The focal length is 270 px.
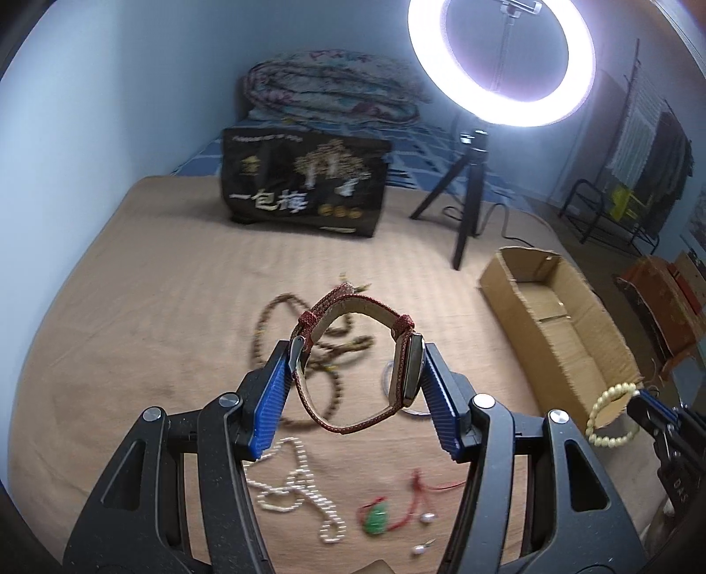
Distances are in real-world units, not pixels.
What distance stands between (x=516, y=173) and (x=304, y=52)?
1.619 m

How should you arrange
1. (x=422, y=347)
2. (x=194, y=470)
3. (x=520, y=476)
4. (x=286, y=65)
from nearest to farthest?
1. (x=422, y=347)
2. (x=194, y=470)
3. (x=520, y=476)
4. (x=286, y=65)

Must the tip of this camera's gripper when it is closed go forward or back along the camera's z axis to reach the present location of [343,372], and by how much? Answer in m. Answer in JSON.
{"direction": "forward", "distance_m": 0.108}

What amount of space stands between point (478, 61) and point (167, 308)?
47.5cm

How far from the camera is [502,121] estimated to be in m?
0.276

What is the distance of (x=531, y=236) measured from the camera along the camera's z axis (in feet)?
1.674

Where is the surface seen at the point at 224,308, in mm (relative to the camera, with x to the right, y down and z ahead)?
(-138, 32, 266)

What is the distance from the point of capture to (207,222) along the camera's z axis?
1.203 feet

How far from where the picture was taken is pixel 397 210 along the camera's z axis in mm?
469

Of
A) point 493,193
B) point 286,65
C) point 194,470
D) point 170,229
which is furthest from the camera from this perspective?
point 286,65

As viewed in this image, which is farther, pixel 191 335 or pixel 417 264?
pixel 417 264

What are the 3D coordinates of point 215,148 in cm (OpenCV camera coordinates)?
(-40.3, -38.0, 65.3)

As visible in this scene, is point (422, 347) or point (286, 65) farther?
point (286, 65)

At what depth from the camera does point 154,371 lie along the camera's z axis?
7.75 inches

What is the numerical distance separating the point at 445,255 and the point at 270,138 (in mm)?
300

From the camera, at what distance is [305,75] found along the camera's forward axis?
0.794 metres

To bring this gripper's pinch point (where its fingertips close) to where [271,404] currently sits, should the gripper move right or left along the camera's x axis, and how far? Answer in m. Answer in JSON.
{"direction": "left", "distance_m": 0.028}

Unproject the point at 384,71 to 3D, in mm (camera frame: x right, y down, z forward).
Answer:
(115, -766, 789)

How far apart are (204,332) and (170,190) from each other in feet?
1.115

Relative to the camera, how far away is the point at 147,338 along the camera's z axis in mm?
218

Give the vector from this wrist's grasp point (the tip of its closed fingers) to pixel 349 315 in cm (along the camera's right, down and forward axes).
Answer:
(-0.4, 0.4, 15.5)

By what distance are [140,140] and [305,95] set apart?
68.0 centimetres

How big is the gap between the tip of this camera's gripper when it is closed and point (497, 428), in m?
0.082

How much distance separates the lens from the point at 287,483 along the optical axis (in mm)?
159

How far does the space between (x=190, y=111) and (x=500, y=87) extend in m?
0.724

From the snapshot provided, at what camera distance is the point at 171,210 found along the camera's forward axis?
0.378m

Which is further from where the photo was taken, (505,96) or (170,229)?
(170,229)
